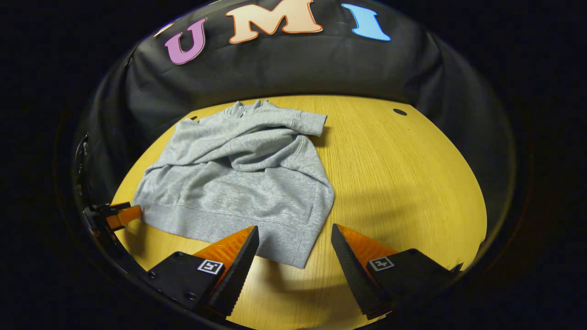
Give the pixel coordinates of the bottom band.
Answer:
[293, 247]

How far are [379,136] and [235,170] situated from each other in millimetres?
318

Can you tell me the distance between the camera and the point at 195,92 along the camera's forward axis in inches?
19.56

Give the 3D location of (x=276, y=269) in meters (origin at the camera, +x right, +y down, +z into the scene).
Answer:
(-0.021, 0.132, 0.132)

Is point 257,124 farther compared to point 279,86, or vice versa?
point 279,86

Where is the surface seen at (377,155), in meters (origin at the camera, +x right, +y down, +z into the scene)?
(0.160, -0.030, 0.252)

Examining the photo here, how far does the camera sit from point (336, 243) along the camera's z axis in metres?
0.124

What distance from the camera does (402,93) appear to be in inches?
17.47

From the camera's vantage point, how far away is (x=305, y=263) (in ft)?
0.445

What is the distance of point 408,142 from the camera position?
0.275 metres

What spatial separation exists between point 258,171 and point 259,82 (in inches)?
19.88

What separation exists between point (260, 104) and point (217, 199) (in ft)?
1.262

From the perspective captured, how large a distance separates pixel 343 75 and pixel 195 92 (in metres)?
0.677

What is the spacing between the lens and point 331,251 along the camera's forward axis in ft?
0.471

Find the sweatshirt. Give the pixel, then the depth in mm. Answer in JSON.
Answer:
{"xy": [238, 178], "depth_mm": 229}

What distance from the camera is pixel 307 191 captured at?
0.205m

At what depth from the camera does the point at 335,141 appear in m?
0.292

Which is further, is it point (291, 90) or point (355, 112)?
point (291, 90)

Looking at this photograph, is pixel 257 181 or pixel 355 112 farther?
pixel 355 112
